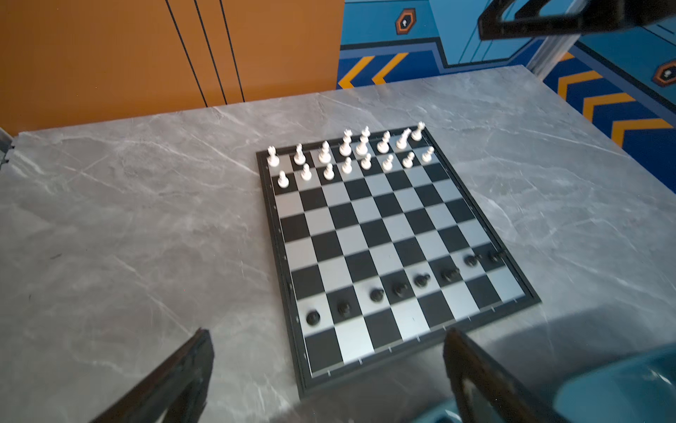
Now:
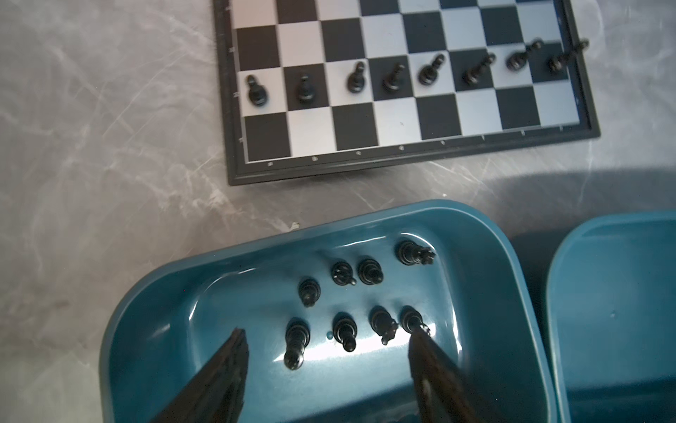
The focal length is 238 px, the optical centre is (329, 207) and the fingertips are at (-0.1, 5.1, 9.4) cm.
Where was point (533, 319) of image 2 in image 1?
out of view
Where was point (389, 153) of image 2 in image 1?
[411, 345]
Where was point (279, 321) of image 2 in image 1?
out of view
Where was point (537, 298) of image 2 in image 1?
out of view
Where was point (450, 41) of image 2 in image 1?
[426, 254]
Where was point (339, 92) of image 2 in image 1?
[367, 304]
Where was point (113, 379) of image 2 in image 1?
out of view
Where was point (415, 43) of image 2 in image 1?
[406, 260]
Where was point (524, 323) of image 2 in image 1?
out of view
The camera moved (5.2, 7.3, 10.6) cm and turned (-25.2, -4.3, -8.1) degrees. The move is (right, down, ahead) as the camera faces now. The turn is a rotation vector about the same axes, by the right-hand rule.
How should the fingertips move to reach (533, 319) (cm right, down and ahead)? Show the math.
Same point in image 1: out of view, so can't triangulate
Depth ~ 14.0 cm
Right of the camera ~ 12.1 cm
Down from the camera ~ 6.2 cm
From the fingertips = (right, down, depth) - fingertips = (12.1, 6.2, 14.0) - (-0.1, 5.1, 9.4) = (12.2, 1.1, 4.6) cm
Between the fingers? no
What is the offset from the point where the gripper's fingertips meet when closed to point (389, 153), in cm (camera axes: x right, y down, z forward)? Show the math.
Same point in image 1: (411, 345)
Lens distortion: small, but non-square pixels can throw off triangulation
Depth ~ 19.3 cm
Right of the camera ~ 4.9 cm
Down from the camera ~ -4.1 cm
From the fingertips = (right, down, depth) - fingertips = (4.9, -4.1, 19.3) - (-0.1, 5.1, 9.4) = (5.0, -9.2, 9.9) cm
Between the fingers? no
